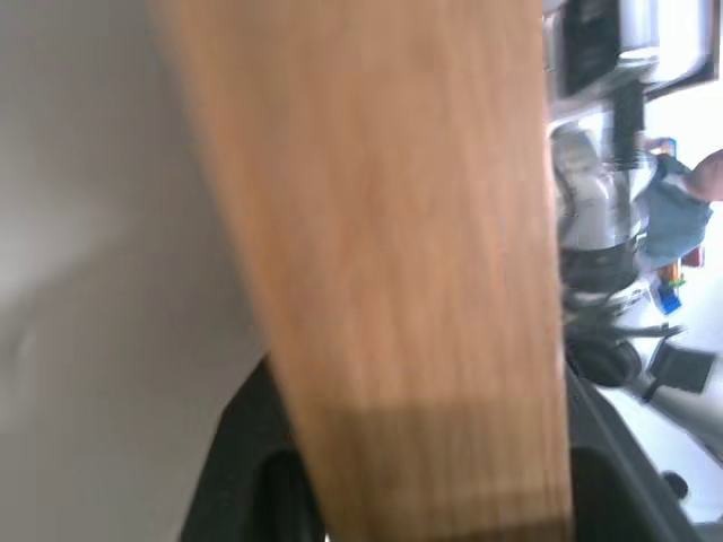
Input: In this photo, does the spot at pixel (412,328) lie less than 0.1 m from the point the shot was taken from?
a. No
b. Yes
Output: b
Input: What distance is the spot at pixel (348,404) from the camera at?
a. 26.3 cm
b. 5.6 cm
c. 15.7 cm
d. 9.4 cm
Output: b
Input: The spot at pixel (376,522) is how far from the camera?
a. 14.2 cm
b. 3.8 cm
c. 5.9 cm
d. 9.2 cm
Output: c
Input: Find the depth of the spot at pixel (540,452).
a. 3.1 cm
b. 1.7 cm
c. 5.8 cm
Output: c
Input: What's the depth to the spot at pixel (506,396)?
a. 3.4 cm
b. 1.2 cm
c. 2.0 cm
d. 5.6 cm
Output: d
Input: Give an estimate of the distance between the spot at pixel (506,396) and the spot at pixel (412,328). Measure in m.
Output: 0.015 m
